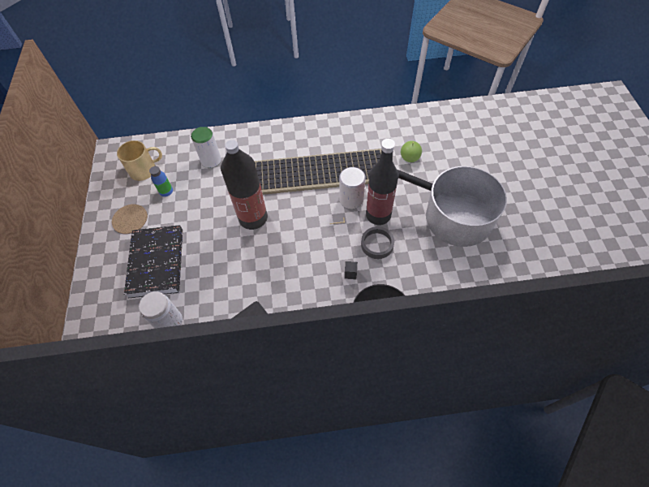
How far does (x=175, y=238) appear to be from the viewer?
1267mm

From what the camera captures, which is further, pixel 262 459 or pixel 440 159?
pixel 262 459

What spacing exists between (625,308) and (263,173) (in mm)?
998

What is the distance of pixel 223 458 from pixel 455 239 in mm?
1129

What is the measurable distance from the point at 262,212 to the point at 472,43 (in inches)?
54.86

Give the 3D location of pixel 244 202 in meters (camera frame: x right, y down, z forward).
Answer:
(-0.213, -0.109, 1.189)

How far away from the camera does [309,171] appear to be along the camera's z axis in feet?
4.56

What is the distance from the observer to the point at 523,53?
2.26 meters

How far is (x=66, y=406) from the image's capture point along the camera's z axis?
87.3cm

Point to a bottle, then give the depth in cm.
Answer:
(161,182), 131.9 cm

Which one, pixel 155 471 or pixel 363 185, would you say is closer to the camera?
pixel 363 185

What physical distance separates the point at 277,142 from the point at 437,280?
0.69 metres

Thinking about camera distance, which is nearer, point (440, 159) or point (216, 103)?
point (440, 159)

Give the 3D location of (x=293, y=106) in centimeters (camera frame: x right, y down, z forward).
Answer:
(-17.5, -76.5, 249.4)

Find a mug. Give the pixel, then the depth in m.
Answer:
[139,165], 1.358 m

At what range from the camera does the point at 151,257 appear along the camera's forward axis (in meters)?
1.24

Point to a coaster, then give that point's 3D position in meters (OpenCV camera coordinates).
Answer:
[129,218], at (-0.584, -0.074, 1.334)

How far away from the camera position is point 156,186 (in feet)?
4.38

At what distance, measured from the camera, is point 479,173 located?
1.26m

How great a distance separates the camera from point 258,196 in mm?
1204
